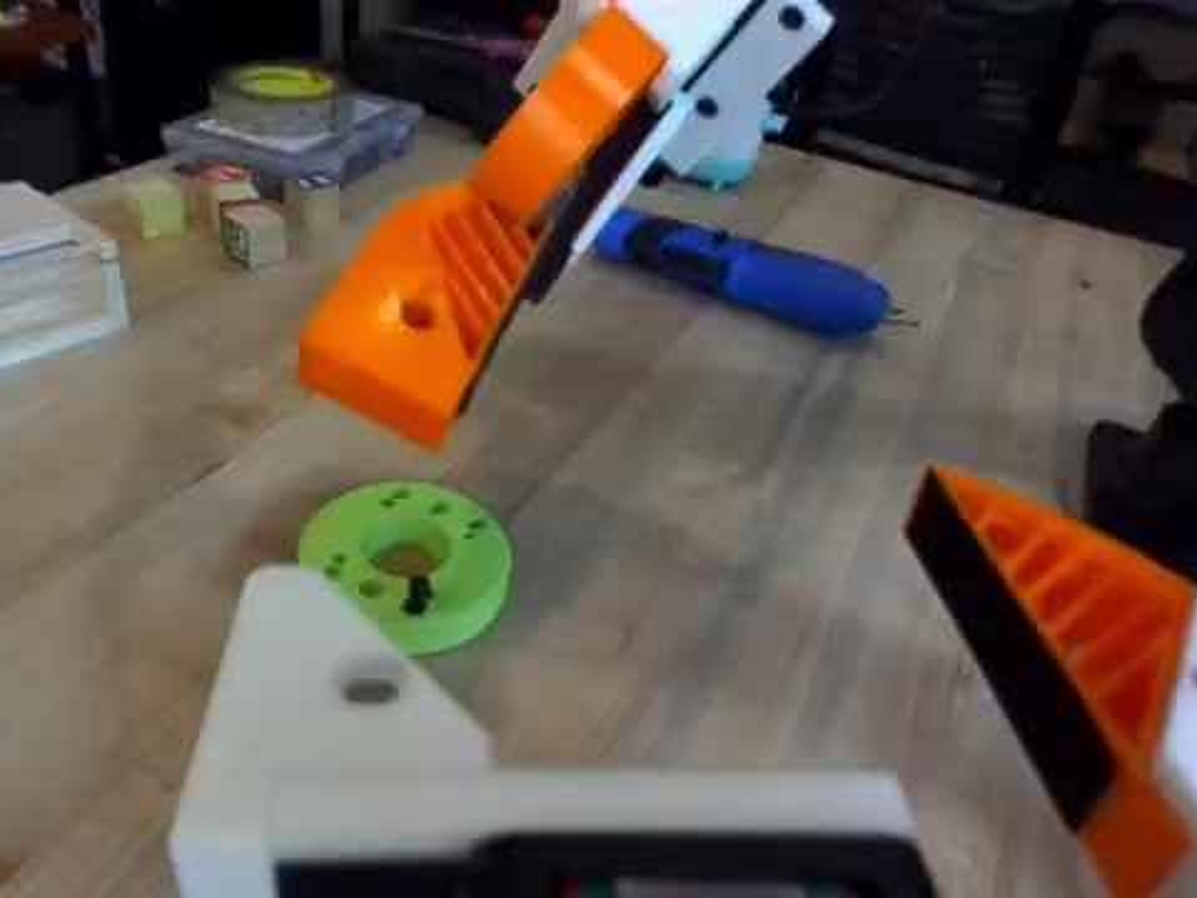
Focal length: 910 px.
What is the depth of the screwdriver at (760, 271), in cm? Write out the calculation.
Actual span: about 4.1 cm
Edges: (749, 306), (769, 247)
Span in the image = sqrt((769 - 749)^2 + (306 - 247)^2) = 62 px
Distance from the camera = focal length * actual span / span in the image = 910 * 4.1 / 62 = 60.2 cm
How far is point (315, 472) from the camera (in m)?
0.439
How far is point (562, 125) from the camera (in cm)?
21.5
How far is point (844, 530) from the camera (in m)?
0.445
